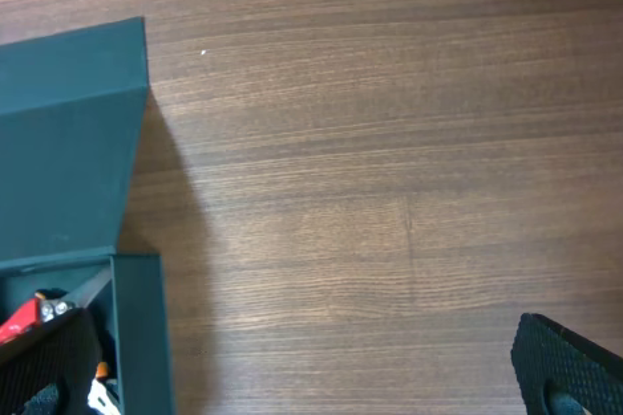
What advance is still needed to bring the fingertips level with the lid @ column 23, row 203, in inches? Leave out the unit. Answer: 9.7
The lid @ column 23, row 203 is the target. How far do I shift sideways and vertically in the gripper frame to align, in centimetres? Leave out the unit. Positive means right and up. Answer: (-24.3, -10.2)
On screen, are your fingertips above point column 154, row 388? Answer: yes
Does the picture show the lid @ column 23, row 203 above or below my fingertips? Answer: above
